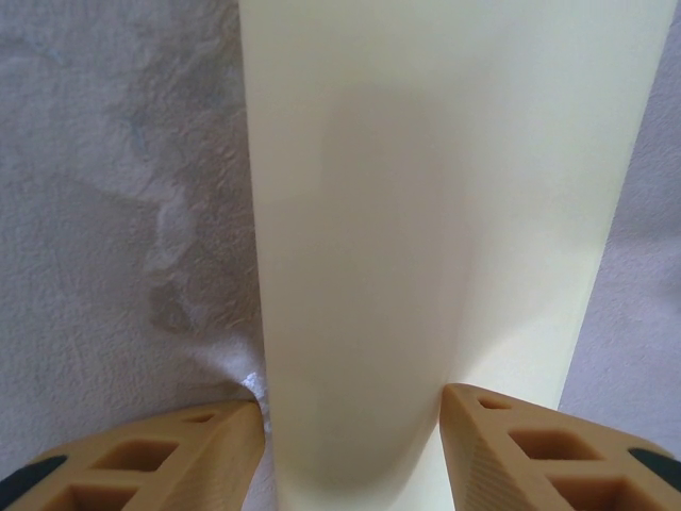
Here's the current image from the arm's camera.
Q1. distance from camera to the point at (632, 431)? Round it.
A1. The point at (632, 431) sits about 15 cm away.

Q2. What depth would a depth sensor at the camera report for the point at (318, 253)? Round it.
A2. 8 cm or so.

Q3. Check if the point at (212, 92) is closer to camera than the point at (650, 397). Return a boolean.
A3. true

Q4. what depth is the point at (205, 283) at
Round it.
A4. It's about 7 cm away.

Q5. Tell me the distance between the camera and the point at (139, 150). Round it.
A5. Around 6 cm.

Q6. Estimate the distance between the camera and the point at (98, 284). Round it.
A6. Its depth is about 7 cm.

